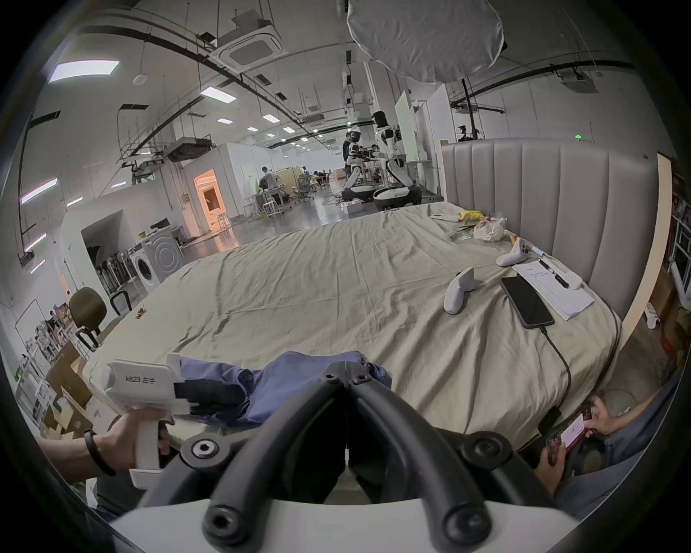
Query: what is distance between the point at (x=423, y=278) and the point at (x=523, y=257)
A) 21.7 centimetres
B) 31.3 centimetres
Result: B)
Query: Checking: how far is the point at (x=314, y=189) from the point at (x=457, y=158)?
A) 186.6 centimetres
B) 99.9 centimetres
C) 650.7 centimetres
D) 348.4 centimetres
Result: C)
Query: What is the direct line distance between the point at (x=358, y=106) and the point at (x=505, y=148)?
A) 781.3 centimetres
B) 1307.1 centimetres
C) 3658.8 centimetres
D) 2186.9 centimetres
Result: A)
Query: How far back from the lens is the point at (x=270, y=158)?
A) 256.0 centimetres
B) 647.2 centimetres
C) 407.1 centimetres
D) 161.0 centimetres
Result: B)
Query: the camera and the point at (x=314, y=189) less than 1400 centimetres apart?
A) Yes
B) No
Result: A)
